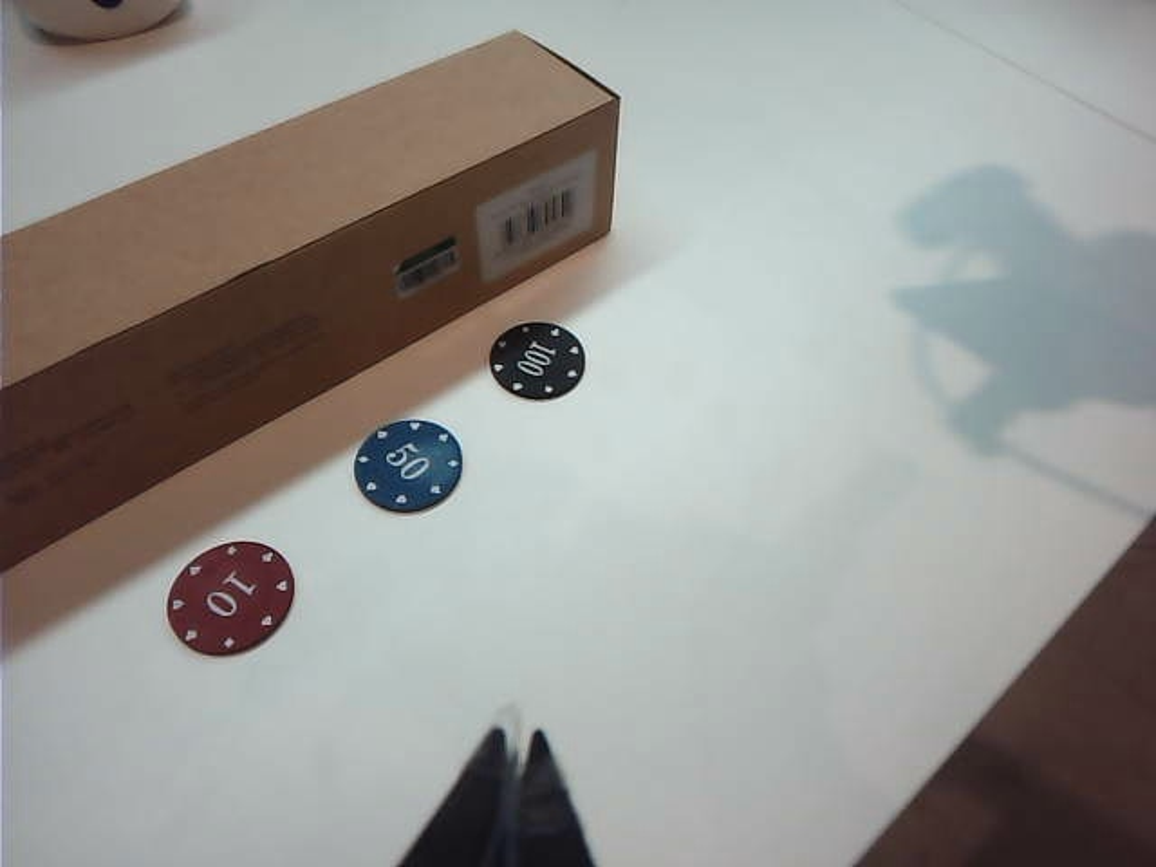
Would shifting the red chip at column 230, row 598 a little to the left in the picture bring it closer to the blue chip at column 410, row 463 there?
=> no
To correct an aim that landed on the red chip at column 230, row 598 when the black chip at column 540, row 358 was the target, which way in the image should it move, right or left?
=> right
